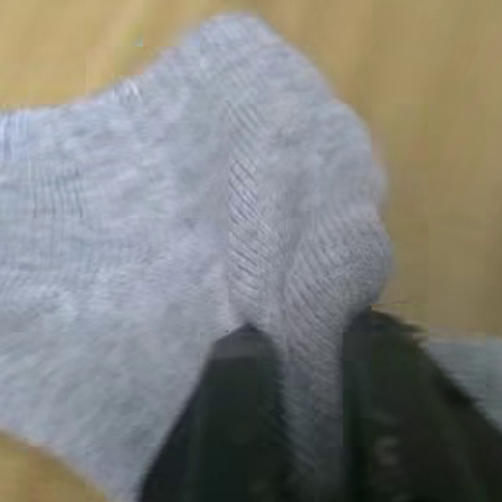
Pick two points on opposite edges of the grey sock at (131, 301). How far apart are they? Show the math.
Real size: about 8.1 cm
Endpoints: (47, 449), (281, 40)
Size in pixels = sqrt((281 - 47)^2 + (449 - 40)^2) = 471 px
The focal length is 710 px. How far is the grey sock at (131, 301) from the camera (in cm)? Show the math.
Distance = focal length * real size / size in pixels = 710 * 8.1 / 471 = 12.2 cm
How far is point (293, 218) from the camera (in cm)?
10.8
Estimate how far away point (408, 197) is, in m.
0.12
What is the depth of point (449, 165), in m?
0.12
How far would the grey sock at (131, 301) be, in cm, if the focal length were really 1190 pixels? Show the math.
Distance = focal length * real size / size in pixels = 1190 * 8.1 / 471 = 20.5 cm
